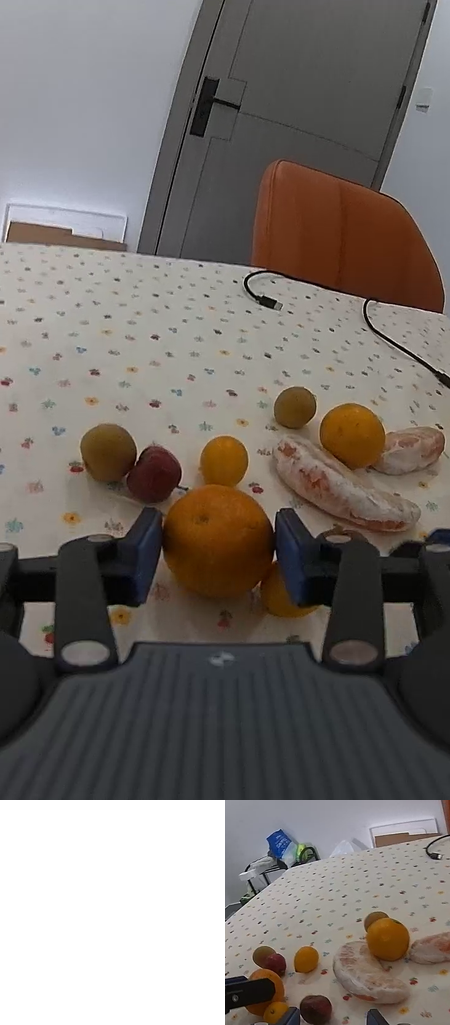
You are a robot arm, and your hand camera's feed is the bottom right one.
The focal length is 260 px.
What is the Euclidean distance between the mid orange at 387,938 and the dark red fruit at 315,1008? 8.3 cm
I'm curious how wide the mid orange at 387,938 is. 3.9 cm
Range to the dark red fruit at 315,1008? 19.3 cm
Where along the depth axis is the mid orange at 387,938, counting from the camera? 21.5 cm
